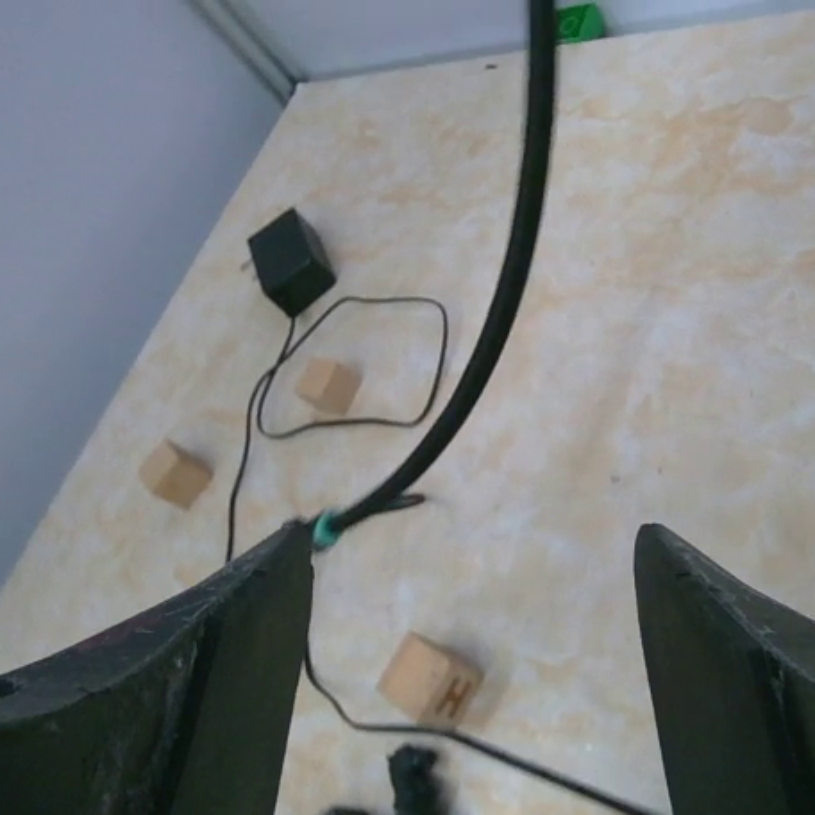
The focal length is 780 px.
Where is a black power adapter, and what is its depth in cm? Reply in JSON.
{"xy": [292, 267], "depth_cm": 53.2}
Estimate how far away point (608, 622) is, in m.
0.34
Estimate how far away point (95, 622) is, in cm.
51.1
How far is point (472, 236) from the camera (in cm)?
49.9
